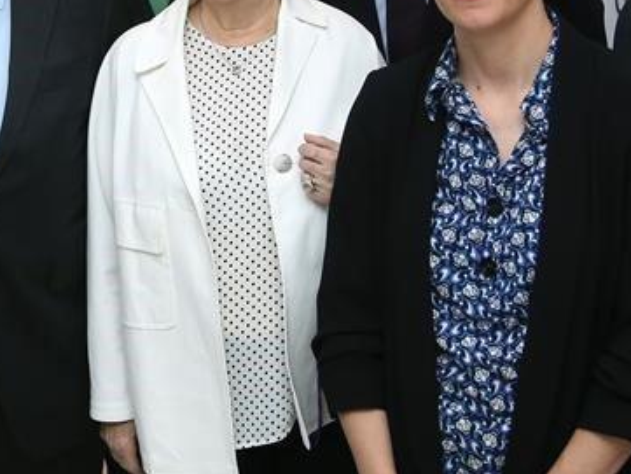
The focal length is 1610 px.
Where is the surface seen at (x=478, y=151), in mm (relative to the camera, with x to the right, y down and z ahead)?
(186, -101, 1927)

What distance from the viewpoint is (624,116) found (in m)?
1.88

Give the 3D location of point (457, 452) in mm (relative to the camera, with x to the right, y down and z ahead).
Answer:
(163, 253, 1967)

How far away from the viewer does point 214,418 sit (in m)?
2.22

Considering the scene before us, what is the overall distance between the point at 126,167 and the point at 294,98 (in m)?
0.24

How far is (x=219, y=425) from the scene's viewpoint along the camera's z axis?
2.22 metres

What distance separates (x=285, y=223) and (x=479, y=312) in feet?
1.19

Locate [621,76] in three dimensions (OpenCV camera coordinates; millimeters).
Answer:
(343, -184, 1905)

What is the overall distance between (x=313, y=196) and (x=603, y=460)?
51cm

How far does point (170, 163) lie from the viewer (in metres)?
2.16

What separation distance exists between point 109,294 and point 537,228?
2.16 ft

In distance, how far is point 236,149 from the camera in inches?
85.6

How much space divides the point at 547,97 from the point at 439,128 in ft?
0.43

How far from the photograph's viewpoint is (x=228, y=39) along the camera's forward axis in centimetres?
222

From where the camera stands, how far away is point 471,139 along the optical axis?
6.35 ft

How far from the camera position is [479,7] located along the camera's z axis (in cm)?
189

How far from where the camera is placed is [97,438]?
2.41m
